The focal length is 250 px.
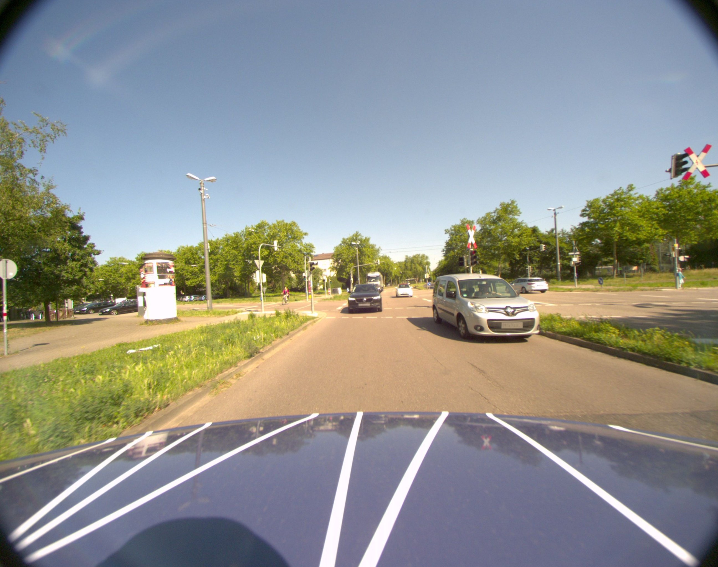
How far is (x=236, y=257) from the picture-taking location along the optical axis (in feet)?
185

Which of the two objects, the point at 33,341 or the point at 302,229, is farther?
the point at 302,229

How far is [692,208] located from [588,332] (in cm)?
4942

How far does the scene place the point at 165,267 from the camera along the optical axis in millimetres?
14902

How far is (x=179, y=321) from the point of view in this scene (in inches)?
620

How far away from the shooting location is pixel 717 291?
49.0 feet

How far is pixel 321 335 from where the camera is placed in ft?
28.1

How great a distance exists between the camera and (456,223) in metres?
56.2

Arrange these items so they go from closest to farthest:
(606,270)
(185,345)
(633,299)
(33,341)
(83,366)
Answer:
(83,366)
(185,345)
(33,341)
(633,299)
(606,270)

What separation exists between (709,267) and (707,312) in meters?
48.2

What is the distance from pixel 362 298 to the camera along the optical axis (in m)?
13.5

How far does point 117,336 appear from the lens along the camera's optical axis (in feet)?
37.9

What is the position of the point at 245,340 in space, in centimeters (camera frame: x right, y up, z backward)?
(-321, -150, -702)

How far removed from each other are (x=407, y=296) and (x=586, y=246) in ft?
137

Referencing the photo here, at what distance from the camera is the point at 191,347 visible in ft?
24.4

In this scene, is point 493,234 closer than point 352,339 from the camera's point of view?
No

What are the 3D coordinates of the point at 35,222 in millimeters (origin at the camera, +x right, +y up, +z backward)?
(-19041, 3741, -14790)

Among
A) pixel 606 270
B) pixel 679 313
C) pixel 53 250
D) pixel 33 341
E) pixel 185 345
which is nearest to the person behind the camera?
pixel 185 345

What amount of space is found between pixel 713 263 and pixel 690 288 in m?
45.4

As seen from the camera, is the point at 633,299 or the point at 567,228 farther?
the point at 567,228

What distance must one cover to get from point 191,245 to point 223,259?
15.4 m

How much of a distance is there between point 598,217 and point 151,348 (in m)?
54.8

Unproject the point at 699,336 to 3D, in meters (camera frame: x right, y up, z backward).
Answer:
(8.40, -1.24, -6.26)
